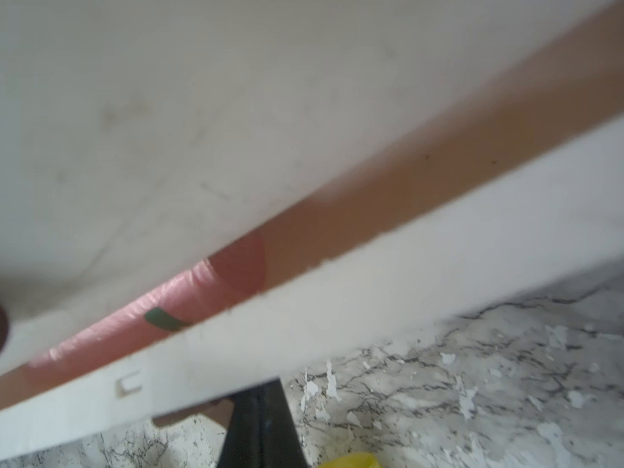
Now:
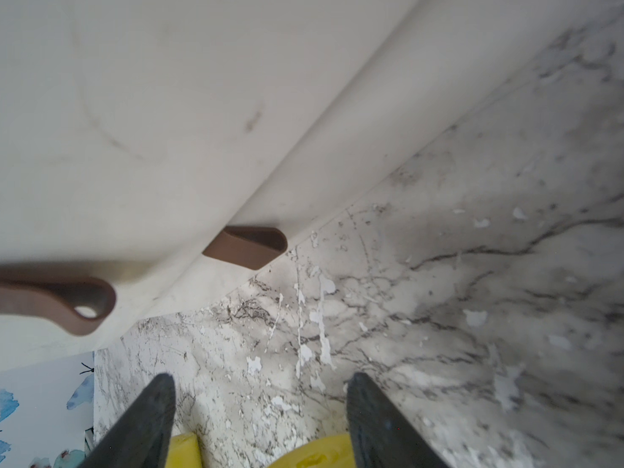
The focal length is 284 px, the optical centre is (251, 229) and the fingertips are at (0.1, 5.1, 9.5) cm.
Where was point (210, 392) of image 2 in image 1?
[191, 435]
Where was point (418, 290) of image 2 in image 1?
[410, 338]
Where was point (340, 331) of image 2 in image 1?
[346, 369]
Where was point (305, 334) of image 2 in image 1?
[312, 372]
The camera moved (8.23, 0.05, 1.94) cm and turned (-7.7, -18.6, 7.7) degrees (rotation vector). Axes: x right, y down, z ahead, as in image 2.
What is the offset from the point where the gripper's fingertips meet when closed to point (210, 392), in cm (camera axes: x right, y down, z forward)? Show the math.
Match in image 1: (191, 435)
Lens distortion: small
Corrected for the turn = (191, 435) rotated by (7.7, 18.6, -7.7) degrees = (309, 381)
Disparity in x = 309 - 210 = 99 px
Pixels from centre = 309 - 251 = 58 px
Depth = (focal length × move right - pixels from centre × move ahead) / disparity = (284 × 8.23 - 58 × 1.94) / 99 = (2337.32 - 112.52) / 99 = 2224.8 / 99 = 22.5 cm
Right of the camera ≈ -3.3 cm
Down from the camera ≈ 12.1 cm
Offset = (right, down, depth) - fingertips = (-3.3, 12.1, 22.5) - (0.1, 5.1, 9.5) = (-3.4, 7.0, 13.0) cm
If I closed now, would that point be between the fingertips? no
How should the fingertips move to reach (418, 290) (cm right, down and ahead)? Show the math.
Match in image 1: (410, 338)
Lens distortion: small
Corrected for the turn = (410, 338) rotated by (7.7, 18.6, -7.7) degrees = (568, 287)
Disparity in x = 568 - 418 = 150 px
Pixels from centre = 568 - 251 = 317 px
Depth = (focal length × move right - pixels from centre × move ahead) / disparity = (284 × 8.23 - 317 × 1.94) / 150 = (2337.32 - 614.98) / 150 = 1722.34 / 150 = 11.5 cm
Right of the camera ≈ 6.8 cm
Down from the camera ≈ 2.3 cm
Offset = (right, down, depth) - fingertips = (6.8, 2.3, 11.5) - (0.1, 5.1, 9.5) = (6.7, -2.8, 2.0) cm
If I closed now, would that point be between the fingertips? no
